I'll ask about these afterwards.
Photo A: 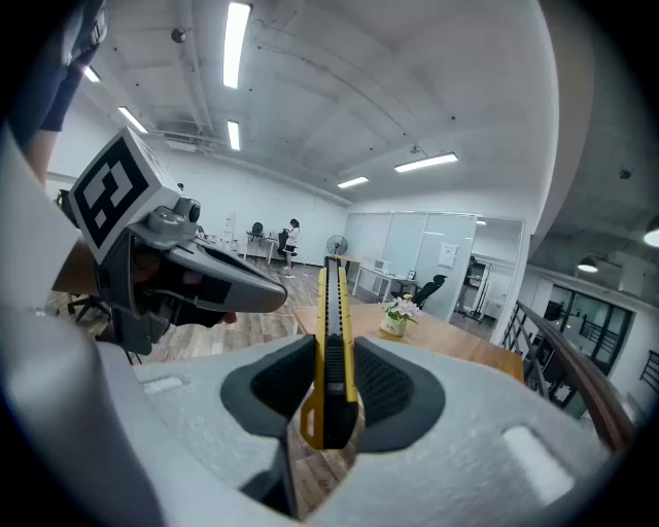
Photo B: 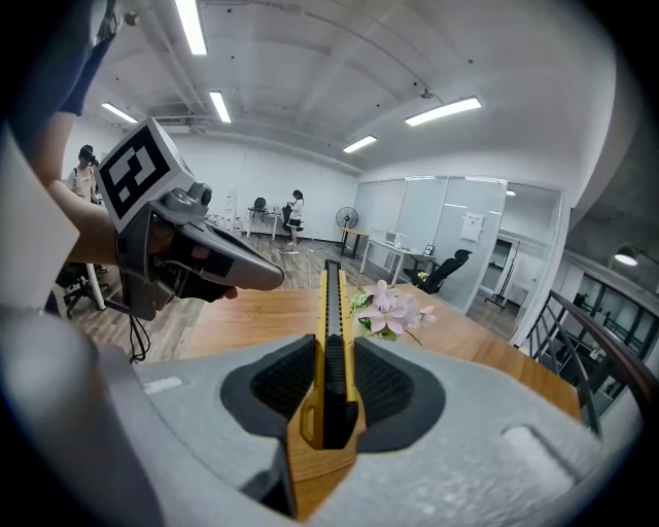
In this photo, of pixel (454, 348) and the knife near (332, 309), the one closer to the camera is the knife near (332, 309).
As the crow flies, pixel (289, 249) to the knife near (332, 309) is 13.3 feet.
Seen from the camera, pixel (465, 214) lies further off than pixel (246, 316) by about 6.2 feet.
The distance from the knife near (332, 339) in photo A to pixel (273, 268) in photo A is 15.4 feet.
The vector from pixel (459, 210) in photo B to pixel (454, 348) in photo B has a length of 10.2 feet.
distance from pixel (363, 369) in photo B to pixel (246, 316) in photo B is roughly 1.4 feet
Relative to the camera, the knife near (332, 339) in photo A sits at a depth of 0.4 feet.
